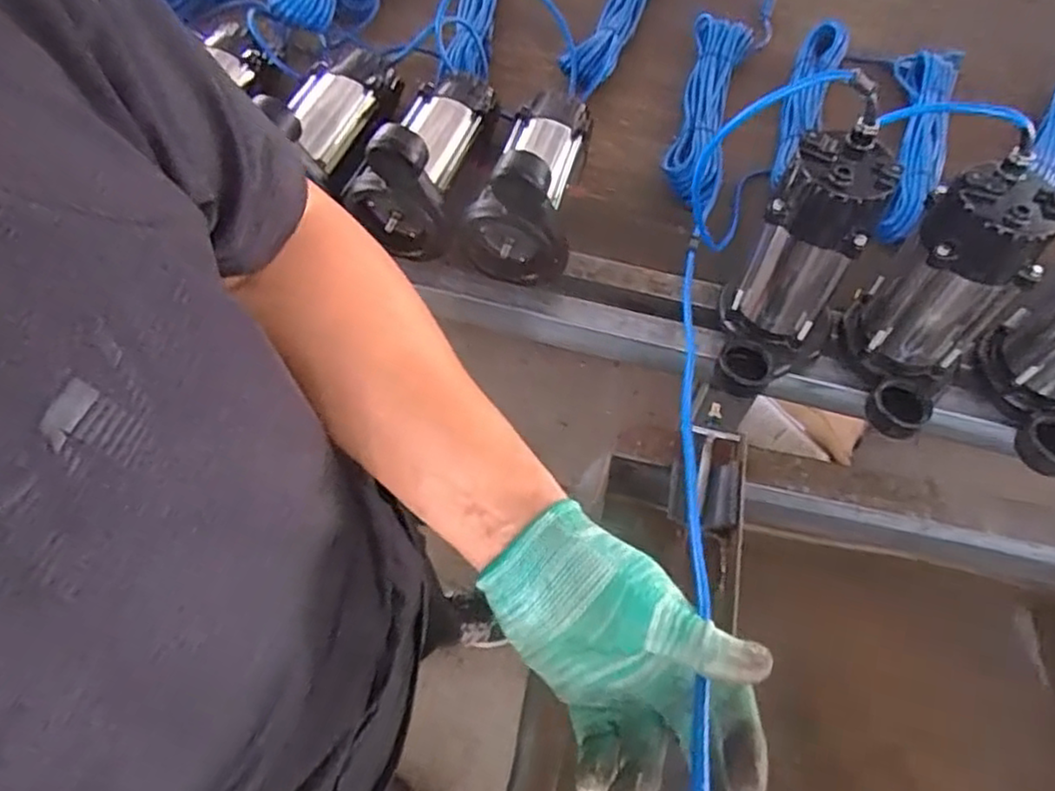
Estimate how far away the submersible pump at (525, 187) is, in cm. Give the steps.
Edge pixels: (544, 90), (509, 282)
True size ≈ 22.1 cm
Size in pixels = √((544 − 509)² + (282 − 90)²) = 195 px
Focal length ≈ 680 px
Distance = focal length × true size ÷ size in pixels = 680 × 22.1 ÷ 195 = 77.1 cm
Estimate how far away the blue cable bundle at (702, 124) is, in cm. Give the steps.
Edge pixels: (727, 18), (683, 203)
True size ≈ 25.8 cm
Size in pixels = √((727 − 683)² + (203 − 18)²) = 190 px
Distance = focal length × true size ÷ size in pixels = 680 × 25.8 ÷ 190 = 92.3 cm
